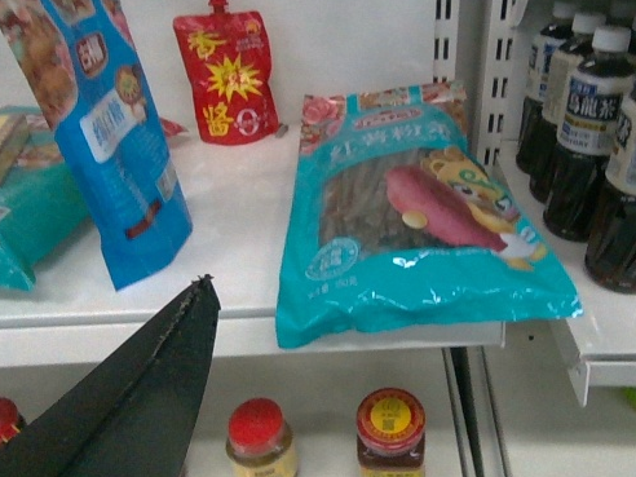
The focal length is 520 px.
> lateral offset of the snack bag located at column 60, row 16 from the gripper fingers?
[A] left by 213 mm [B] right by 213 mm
[A] left by 213 mm
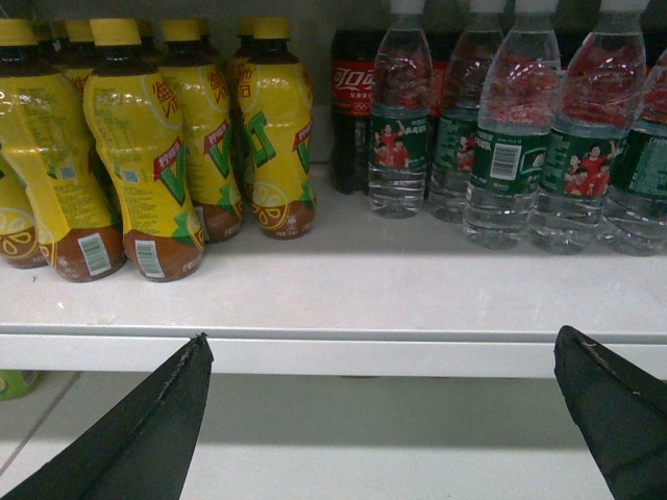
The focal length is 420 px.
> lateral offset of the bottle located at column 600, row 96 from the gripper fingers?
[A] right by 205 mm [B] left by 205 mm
[A] right by 205 mm
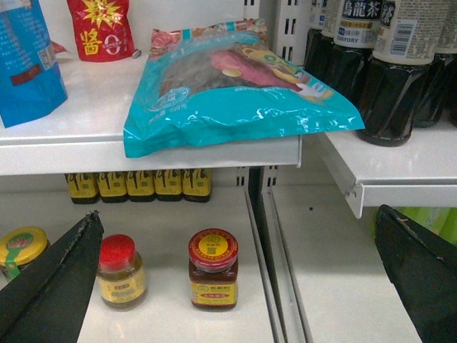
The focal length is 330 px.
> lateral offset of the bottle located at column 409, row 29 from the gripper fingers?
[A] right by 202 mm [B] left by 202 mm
[A] right by 202 mm
